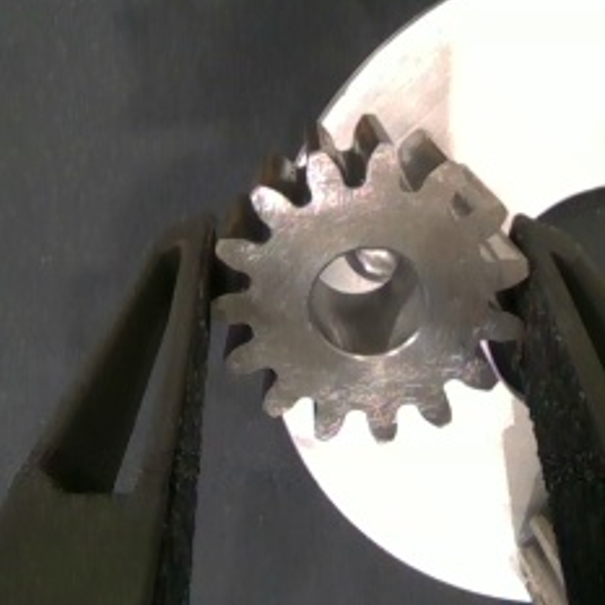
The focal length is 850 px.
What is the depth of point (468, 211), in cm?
10.8
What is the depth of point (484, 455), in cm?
17.4
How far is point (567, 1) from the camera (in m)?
0.15
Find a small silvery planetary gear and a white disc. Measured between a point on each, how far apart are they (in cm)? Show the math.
Small silvery planetary gear: pixel (336, 312), depth: about 12.0 cm
White disc: pixel (580, 76), depth: about 15.4 cm
Difference across the image: about 6.2 cm
Depth difference = 15.4 - 12.0 = 3.4 cm
Total distance = sqrt(difference across the image^2 + depth difference^2) = sqrt(6.2^2 + 3.4^2) = 7.1 cm
